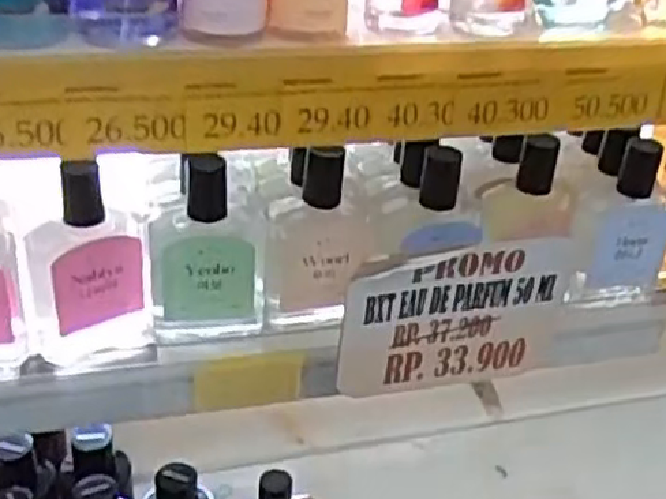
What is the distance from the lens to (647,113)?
0.403 m

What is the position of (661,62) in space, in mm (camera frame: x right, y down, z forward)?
(145, -83, 395)

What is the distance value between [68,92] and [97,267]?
0.149m

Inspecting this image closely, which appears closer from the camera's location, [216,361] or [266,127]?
[266,127]

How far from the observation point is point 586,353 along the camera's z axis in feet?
1.795

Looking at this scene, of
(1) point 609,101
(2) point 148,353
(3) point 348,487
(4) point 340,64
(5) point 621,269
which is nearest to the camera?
(4) point 340,64

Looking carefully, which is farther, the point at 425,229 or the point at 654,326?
the point at 654,326

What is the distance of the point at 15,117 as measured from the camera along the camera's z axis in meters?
0.335

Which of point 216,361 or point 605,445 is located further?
point 605,445

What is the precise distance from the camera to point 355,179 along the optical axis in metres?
0.524

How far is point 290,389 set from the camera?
1.641 feet

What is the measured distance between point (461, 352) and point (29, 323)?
0.779 feet

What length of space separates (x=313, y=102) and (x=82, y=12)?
4.15 inches

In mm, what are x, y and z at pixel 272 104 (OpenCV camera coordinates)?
(-24, -57, 356)

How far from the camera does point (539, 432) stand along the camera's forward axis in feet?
2.616

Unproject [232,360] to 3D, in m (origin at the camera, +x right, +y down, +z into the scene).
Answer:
(-0.054, 0.059, 0.482)

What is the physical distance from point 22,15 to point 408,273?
0.709ft

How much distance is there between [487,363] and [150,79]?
0.901 ft

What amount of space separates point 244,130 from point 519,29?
0.523 feet

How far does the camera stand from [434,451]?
0.772 meters

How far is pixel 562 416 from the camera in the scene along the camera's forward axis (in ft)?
2.657

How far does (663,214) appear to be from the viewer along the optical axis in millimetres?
524

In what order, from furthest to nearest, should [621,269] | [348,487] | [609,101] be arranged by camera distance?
[348,487] → [621,269] → [609,101]
